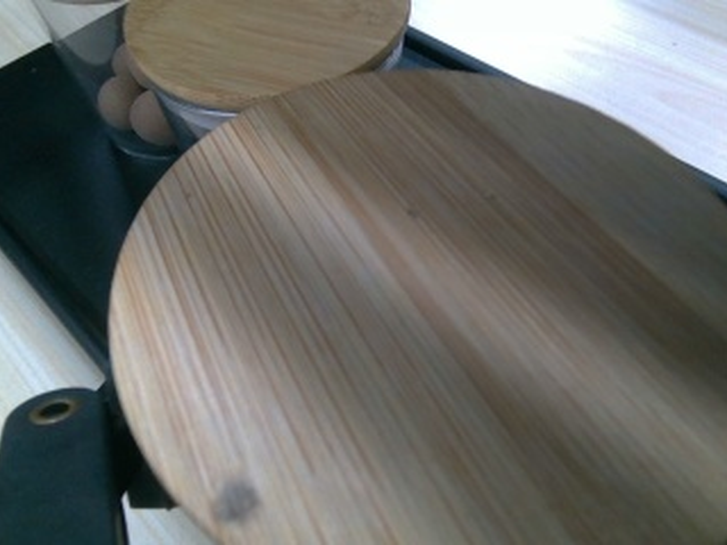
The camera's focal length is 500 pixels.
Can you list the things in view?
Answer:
There are two round wooden tops, a clear container, some small brownish balls, a dark tray, a dark strap-like piece with a metal-rimmed hole, and a pale wood-grain surface.
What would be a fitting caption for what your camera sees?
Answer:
A close-up of round wooden tops above a dark tray on a pale surface.
Estimate how far the point at (301, 364) lies from the bamboo lid at (453, 319) in the physical scene. (Unit: centimeters)
Answer:
1.9
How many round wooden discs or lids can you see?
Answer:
Two.
